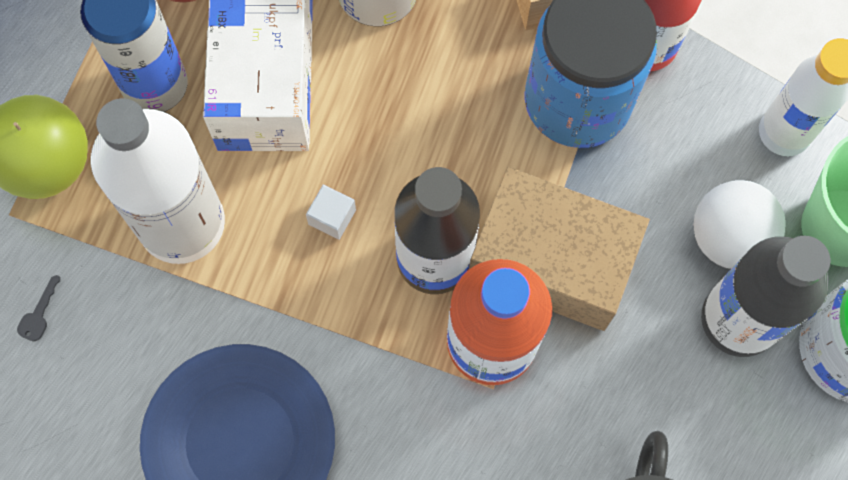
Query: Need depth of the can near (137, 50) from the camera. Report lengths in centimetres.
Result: 87.7 centimetres.
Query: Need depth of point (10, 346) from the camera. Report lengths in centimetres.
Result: 93.4 centimetres.
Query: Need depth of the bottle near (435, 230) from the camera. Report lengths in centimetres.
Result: 82.2 centimetres.
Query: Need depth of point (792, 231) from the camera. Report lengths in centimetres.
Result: 96.5 centimetres.
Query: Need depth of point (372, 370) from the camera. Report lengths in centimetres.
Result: 93.1 centimetres.
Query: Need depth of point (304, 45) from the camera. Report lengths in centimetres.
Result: 93.8 centimetres.
